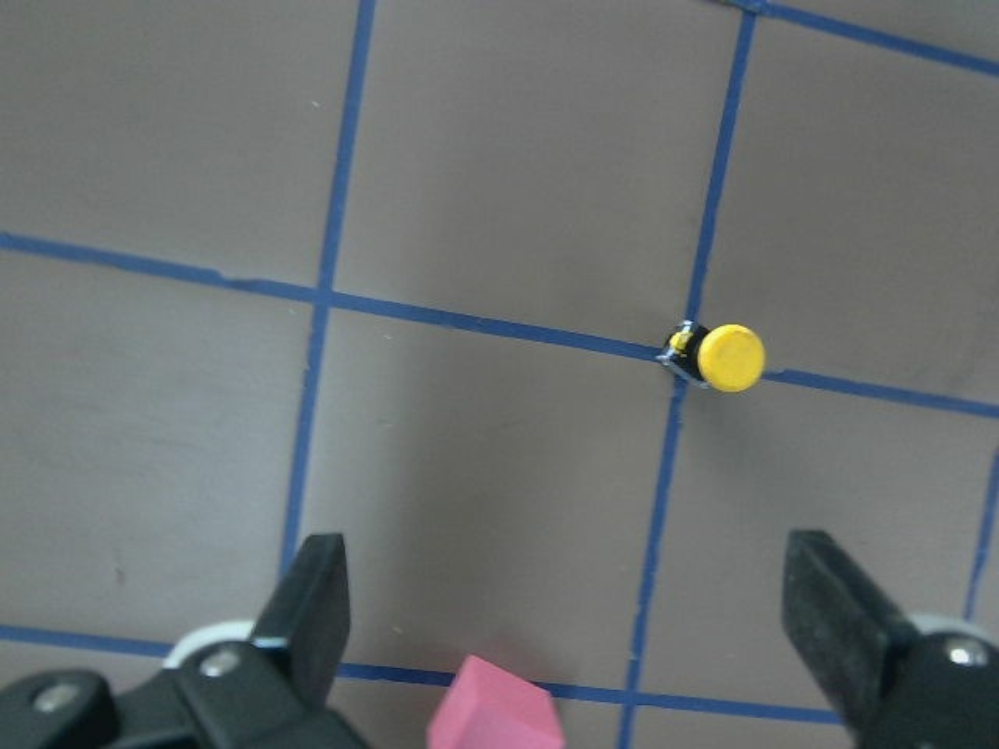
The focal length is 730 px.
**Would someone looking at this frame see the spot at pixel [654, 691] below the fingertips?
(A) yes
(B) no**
(A) yes

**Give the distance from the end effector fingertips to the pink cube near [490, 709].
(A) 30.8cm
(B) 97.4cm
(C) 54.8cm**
(A) 30.8cm

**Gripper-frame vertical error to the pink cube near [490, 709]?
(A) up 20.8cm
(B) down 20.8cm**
(B) down 20.8cm

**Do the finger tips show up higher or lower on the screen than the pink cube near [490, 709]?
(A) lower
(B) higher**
(B) higher

